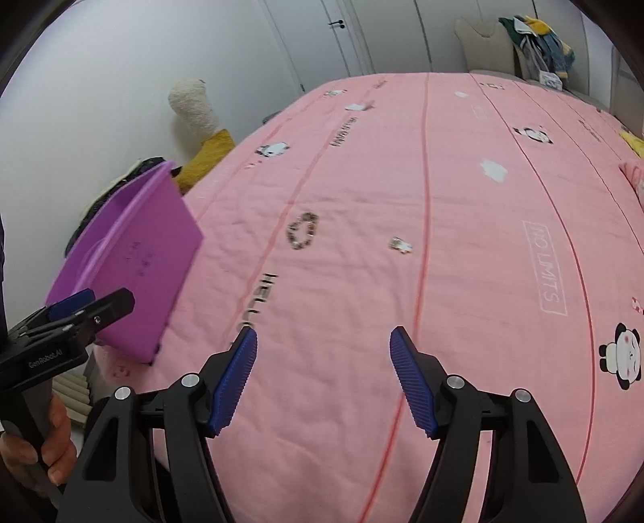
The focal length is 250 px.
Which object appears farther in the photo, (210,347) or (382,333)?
(210,347)

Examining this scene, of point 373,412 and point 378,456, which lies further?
point 373,412

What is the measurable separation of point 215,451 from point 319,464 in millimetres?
130

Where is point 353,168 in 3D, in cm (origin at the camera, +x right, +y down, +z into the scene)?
(6.1, -21.8, 47.5)

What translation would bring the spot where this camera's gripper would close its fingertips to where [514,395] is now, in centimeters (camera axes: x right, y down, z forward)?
(6.7, 0.7, -6.9)

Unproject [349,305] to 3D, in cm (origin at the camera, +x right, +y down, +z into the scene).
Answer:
(3.2, 3.9, 29.8)

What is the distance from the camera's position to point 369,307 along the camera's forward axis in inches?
11.36

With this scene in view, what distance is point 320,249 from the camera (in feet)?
1.208

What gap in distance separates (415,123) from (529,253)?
1.567 feet

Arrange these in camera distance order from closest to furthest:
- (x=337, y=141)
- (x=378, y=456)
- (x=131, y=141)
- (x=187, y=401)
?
(x=187, y=401) → (x=378, y=456) → (x=337, y=141) → (x=131, y=141)

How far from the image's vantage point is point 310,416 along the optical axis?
230mm

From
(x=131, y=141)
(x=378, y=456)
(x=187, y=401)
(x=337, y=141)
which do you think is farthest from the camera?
(x=131, y=141)

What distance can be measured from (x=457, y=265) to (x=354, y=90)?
1.023m

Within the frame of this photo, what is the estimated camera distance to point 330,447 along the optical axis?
203 mm

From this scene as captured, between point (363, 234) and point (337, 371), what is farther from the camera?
point (363, 234)

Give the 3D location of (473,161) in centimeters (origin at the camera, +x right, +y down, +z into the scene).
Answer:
(30.5, -22.9, 39.5)

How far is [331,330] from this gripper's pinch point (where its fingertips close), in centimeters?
15.9

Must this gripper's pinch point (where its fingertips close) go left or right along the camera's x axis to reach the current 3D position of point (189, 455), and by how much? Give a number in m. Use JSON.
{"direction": "left", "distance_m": 0.035}

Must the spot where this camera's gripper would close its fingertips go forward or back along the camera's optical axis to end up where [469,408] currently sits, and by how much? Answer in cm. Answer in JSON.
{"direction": "back", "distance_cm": 7.0}

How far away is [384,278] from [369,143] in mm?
390

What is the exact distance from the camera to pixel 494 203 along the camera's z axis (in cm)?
32.0

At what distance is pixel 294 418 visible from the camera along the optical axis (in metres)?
0.232

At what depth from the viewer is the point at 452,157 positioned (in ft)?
1.376

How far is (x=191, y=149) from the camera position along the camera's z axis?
1604 mm

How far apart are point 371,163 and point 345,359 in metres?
0.397

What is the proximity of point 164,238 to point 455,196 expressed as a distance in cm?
50.0

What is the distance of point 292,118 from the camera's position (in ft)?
2.642
